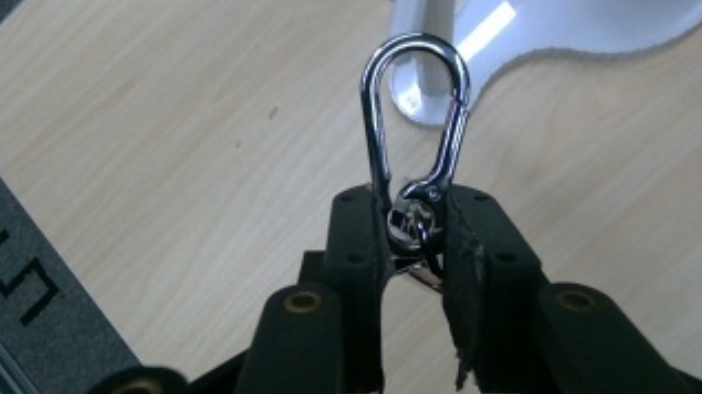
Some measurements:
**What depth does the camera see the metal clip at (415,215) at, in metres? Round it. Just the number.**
0.12

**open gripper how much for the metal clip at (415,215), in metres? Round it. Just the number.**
0.02

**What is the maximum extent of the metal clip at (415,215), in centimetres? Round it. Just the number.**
5

